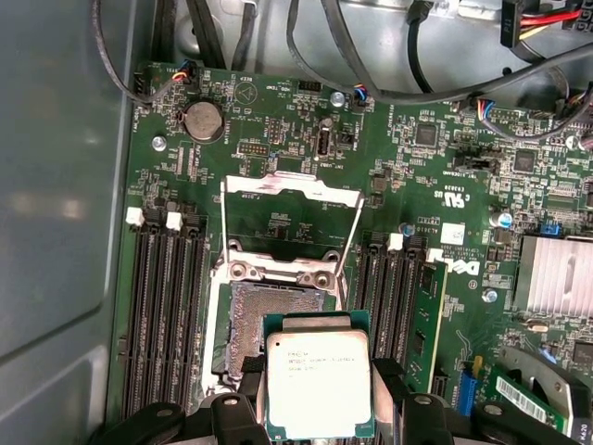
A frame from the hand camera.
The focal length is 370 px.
Q1. what depth is the green motherboard at x=436, y=167 at
Roughly is fine. Spell it out.
A1. twenty centimetres

Q2. what depth is the cpu cover at x=294, y=187 at
Roughly is fine. Spell it out.
A2. nineteen centimetres

Q3. what depth is pixel x=23, y=268 at
Roughly is fine. Spell it out.
A3. thirteen centimetres

